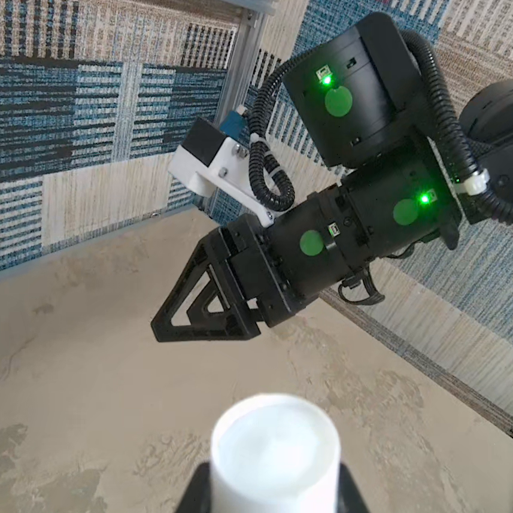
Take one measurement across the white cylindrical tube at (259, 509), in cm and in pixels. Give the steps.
Actual size ≈ 2.1 cm
Edge pixels: (211, 509), (336, 511)
Size in pixels = √((336 − 211)² + (511 − 509)²) = 125 px
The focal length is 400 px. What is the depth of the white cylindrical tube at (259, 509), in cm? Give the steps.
Depth = focal length × actual size ÷ size in pixels = 400 × 2.1 ÷ 125 = 6.7 cm
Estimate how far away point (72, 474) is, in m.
0.38
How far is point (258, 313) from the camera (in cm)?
25.3
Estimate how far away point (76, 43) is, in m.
0.49
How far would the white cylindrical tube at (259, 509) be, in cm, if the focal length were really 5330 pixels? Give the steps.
Depth = focal length × actual size ÷ size in pixels = 5330 × 2.1 ÷ 125 = 89.5 cm
